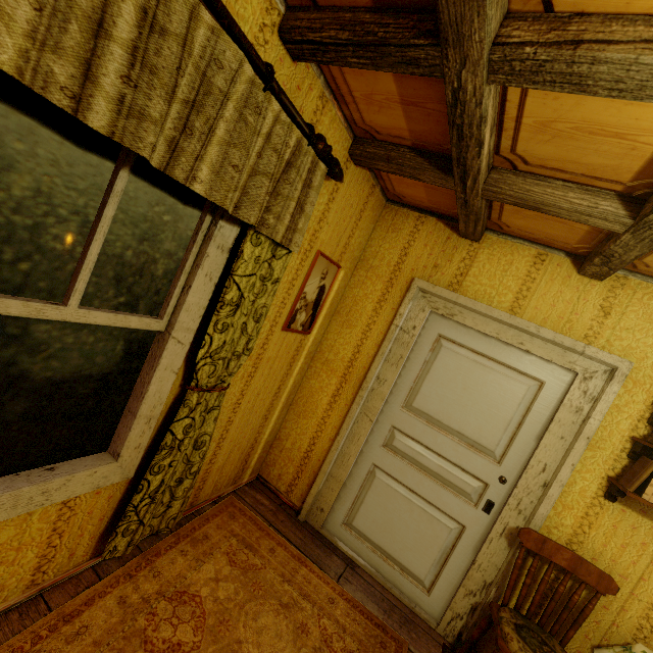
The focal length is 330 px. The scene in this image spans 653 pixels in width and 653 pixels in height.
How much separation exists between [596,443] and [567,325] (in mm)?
795

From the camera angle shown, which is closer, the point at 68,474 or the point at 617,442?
the point at 68,474

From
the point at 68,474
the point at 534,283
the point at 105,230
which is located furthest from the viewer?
the point at 534,283

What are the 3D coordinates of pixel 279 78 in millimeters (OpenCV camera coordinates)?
(-213, -1115, 1465)

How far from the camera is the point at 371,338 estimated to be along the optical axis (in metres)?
2.86

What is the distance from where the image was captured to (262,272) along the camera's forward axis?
1793 mm

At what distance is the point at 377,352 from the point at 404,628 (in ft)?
6.57

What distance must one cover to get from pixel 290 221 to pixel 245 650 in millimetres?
2288

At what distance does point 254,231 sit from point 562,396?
2349 millimetres

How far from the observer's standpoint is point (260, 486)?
3.12m

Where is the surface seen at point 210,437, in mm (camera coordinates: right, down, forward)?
(-720, 689, 2031)

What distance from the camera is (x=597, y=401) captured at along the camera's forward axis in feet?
7.09

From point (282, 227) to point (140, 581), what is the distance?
2116 mm

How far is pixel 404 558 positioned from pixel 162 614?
1.77 metres

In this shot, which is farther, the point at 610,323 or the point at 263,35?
the point at 610,323

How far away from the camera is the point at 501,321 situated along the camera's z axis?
2.44 meters

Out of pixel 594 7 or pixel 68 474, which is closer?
pixel 594 7

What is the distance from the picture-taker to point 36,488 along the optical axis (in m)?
1.35

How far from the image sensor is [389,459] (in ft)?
9.02

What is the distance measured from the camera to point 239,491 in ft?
9.59

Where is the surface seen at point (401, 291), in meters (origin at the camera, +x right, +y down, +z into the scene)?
(0.64, -0.30, 2.80)

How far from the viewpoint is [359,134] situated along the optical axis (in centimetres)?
208

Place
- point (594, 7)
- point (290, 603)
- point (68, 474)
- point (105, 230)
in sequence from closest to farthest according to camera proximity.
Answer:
point (594, 7)
point (105, 230)
point (68, 474)
point (290, 603)
